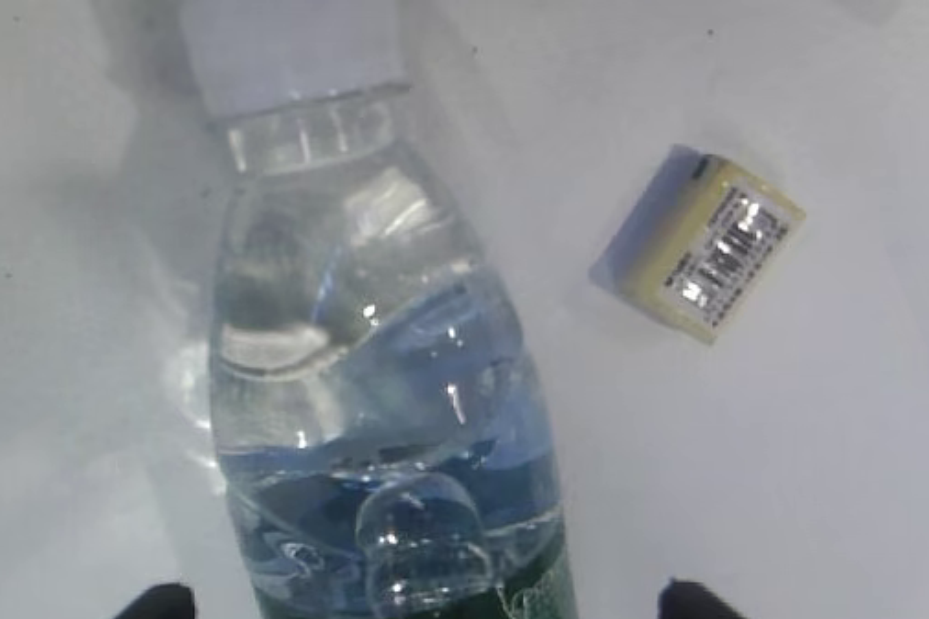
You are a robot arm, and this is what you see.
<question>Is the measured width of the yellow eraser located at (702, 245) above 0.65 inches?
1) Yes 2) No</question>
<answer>1</answer>
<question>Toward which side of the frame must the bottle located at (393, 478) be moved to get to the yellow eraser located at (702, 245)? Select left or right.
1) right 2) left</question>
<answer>1</answer>
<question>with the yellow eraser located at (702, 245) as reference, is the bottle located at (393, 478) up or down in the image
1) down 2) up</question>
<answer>1</answer>
